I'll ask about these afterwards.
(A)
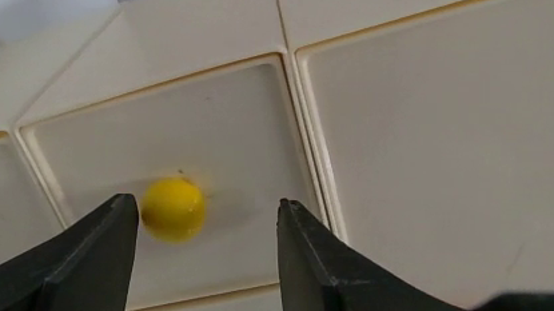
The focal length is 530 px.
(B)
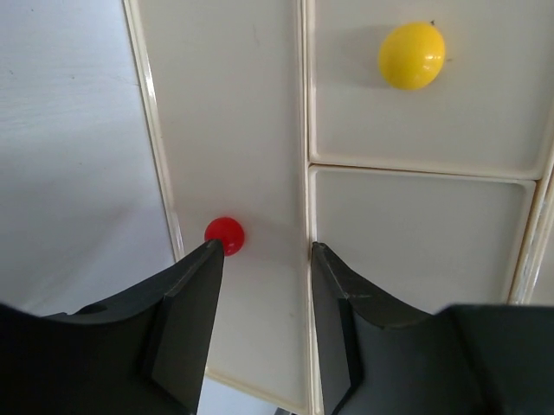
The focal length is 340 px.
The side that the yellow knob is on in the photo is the right.
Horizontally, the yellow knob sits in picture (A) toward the left.
